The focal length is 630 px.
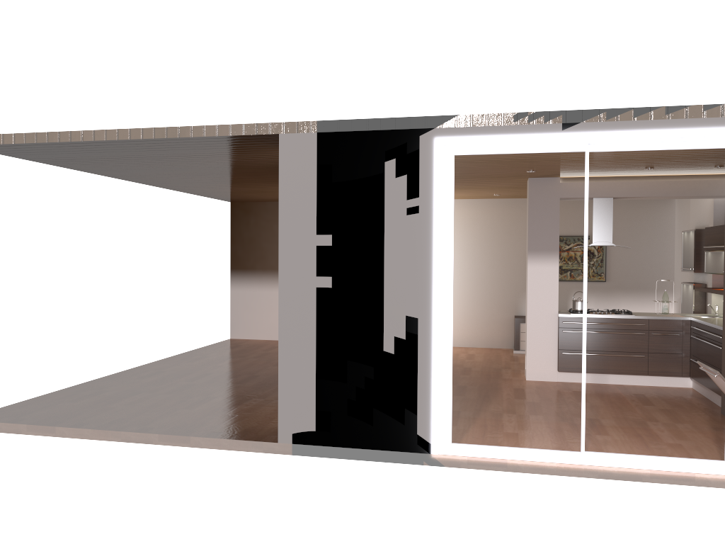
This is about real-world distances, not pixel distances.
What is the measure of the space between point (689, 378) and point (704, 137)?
4.30m

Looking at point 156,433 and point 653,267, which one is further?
point 653,267

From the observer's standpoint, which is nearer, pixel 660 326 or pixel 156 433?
pixel 156 433

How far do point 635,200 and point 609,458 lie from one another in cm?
699

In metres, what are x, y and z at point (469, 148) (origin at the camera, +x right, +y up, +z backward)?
(0.87, 1.01, -5.13)

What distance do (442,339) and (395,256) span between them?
2.60 feet

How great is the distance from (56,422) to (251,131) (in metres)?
3.43

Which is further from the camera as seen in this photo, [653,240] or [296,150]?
[653,240]

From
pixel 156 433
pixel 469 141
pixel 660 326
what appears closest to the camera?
pixel 469 141

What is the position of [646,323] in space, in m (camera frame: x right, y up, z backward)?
(3.62, -0.65, -8.00)

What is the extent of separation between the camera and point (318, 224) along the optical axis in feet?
17.7

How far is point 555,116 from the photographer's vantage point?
16.3ft

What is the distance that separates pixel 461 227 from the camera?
11.4 metres

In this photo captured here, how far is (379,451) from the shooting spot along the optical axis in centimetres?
532

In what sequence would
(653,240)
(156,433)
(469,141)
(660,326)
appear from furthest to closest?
(653,240) > (660,326) > (156,433) > (469,141)

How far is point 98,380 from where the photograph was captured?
820 centimetres

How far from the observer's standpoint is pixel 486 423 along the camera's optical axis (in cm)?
619

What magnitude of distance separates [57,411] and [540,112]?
5.59 meters

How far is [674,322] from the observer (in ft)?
26.0

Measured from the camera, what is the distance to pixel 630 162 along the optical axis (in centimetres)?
695

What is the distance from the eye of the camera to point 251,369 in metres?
9.10

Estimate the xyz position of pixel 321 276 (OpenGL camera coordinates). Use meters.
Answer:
(-0.36, -0.04, -5.40)

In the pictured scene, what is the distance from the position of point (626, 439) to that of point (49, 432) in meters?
5.40
